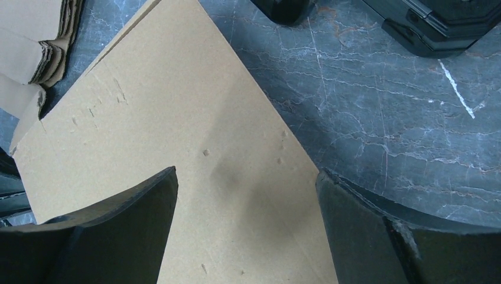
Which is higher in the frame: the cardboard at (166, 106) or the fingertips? The cardboard at (166, 106).
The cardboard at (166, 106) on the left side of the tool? Yes.
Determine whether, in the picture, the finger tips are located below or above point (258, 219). Above.
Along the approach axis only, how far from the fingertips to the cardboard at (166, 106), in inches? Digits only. 2.3
